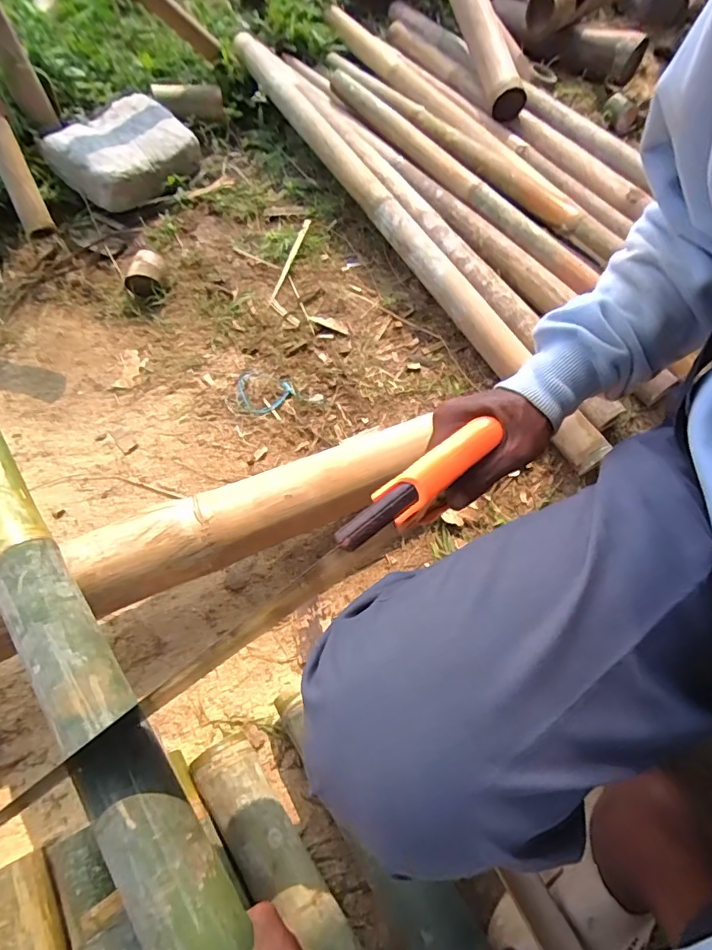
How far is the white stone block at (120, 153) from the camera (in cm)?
98.0
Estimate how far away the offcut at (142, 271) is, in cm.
85.7
